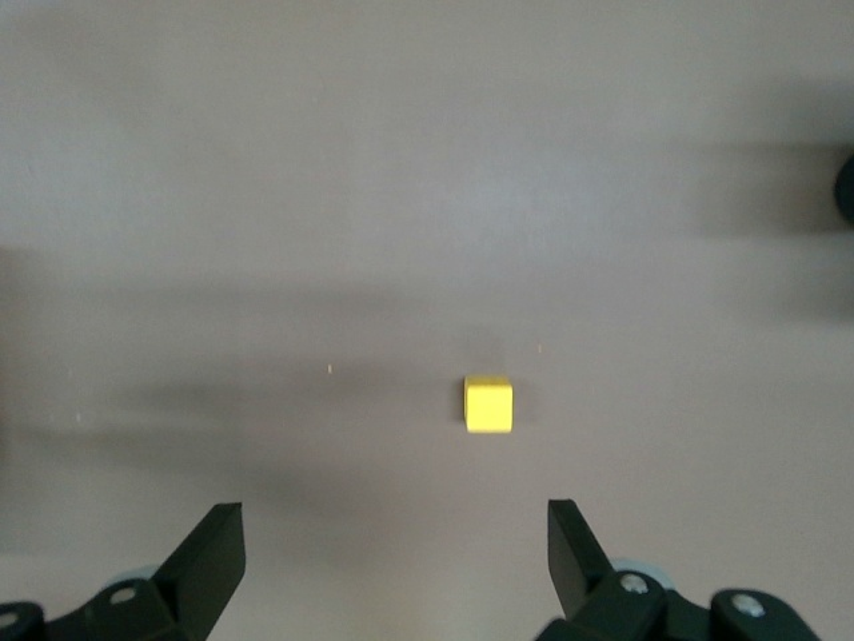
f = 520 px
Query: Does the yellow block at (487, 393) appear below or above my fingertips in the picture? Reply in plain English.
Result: In the picture, the yellow block at (487, 393) is above the fingertips.
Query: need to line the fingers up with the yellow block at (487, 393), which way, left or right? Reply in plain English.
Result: My answer: right.
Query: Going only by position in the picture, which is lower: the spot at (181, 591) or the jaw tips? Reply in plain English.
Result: The spot at (181, 591) is lower in the picture.
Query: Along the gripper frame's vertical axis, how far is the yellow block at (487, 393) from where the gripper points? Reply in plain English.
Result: It's 2.5 inches down in the gripper's frame.
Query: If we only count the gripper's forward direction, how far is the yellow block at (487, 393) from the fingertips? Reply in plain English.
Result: Around 15.6 inches forward.
